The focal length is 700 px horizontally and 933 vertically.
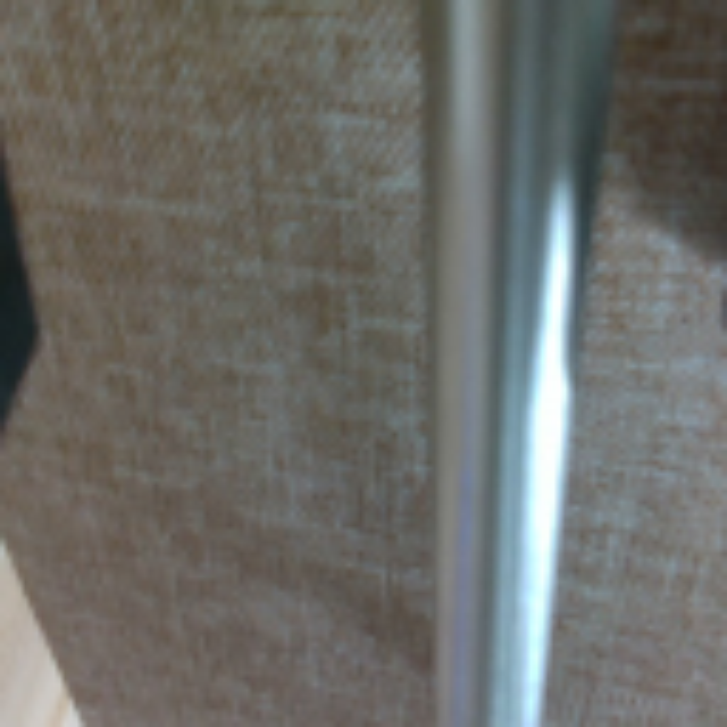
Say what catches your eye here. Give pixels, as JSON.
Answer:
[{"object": "silver bar handle", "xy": [519, 372]}, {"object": "top drawer", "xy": [230, 372]}]

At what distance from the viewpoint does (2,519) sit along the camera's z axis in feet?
0.458

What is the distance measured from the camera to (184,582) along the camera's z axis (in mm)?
133
